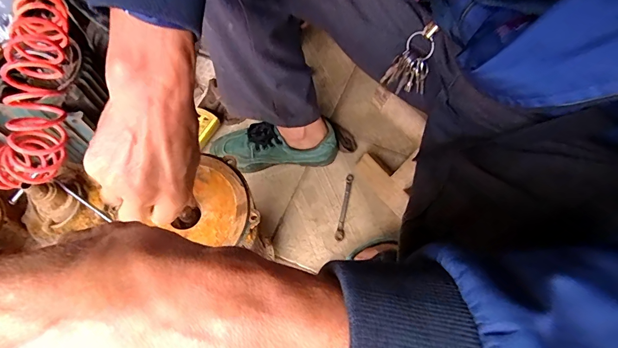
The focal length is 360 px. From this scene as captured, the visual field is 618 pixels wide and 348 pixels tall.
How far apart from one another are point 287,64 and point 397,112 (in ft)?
0.600

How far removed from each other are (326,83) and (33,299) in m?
0.783

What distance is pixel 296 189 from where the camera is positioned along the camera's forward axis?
29.29 inches

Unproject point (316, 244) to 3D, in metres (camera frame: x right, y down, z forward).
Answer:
(0.014, 0.133, 0.679)

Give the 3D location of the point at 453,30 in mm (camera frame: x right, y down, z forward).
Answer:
(159, -158, 397)

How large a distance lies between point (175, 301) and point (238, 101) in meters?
0.561

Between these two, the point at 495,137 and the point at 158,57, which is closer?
the point at 158,57

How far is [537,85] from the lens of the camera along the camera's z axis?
0.197 m

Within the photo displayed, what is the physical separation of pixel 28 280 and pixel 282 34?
0.470m

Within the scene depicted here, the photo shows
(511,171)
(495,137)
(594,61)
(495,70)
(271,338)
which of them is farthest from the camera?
(495,137)

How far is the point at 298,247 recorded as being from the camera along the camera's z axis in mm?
678

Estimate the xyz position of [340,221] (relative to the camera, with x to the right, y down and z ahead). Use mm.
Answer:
(61, 92, 707)

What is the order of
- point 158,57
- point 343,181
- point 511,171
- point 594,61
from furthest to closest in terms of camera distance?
point 343,181 > point 511,171 > point 158,57 > point 594,61

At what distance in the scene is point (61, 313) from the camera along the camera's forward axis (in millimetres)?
115

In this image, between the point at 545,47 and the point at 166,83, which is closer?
the point at 545,47

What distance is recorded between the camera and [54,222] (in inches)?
26.22

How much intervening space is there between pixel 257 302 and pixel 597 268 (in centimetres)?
13.1

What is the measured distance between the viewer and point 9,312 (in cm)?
12.0

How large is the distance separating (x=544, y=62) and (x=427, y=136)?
271 mm

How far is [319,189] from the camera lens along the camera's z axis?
0.743 m

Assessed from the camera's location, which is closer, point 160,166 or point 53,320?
point 53,320

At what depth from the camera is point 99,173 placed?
280 millimetres

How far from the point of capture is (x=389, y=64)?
1.589 feet
